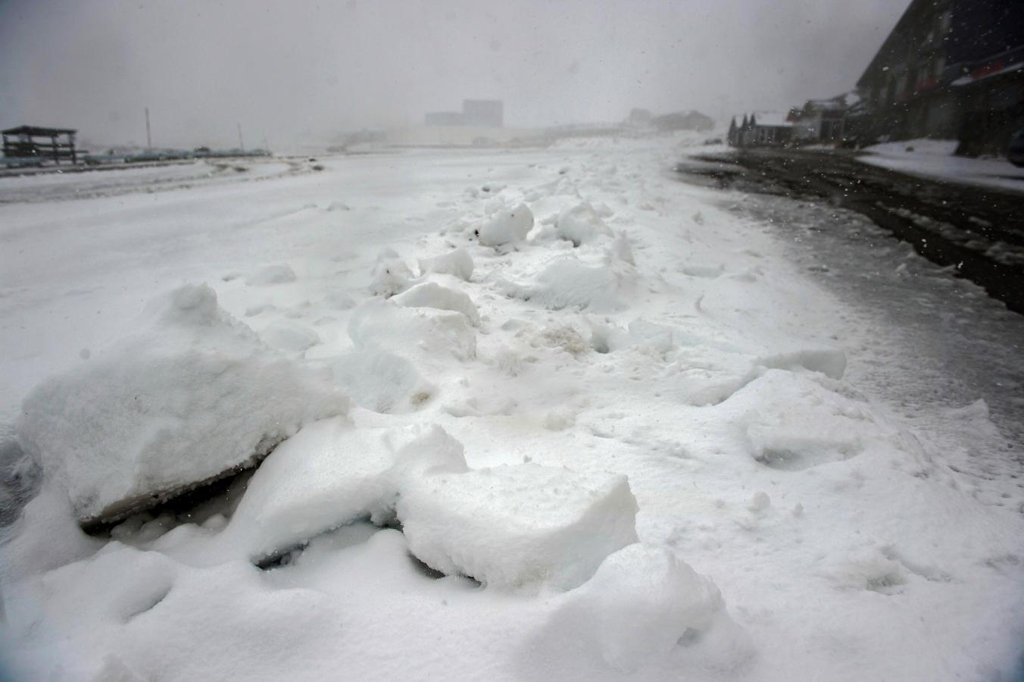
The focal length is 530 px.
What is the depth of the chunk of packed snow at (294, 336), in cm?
323.6
